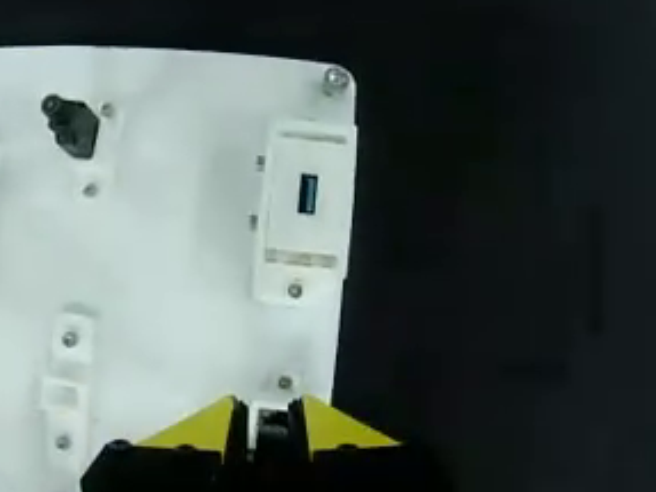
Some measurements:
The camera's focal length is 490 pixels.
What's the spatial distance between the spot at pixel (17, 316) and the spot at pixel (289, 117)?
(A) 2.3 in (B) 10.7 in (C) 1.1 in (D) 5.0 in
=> D
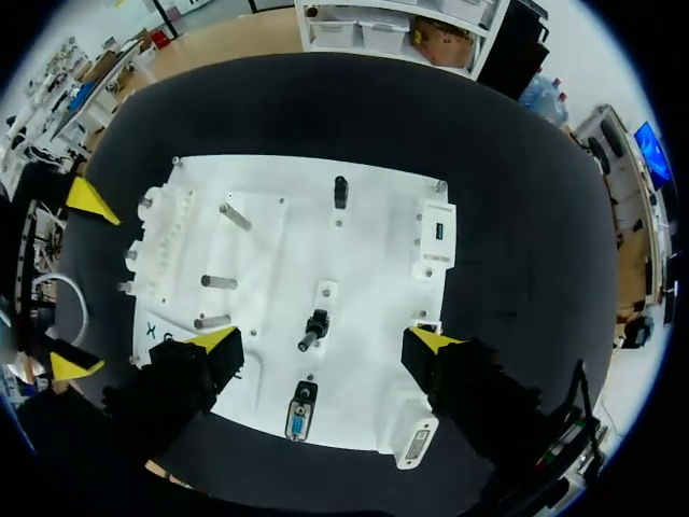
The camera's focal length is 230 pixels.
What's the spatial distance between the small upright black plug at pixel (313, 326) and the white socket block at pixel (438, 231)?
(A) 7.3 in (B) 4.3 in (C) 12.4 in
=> B
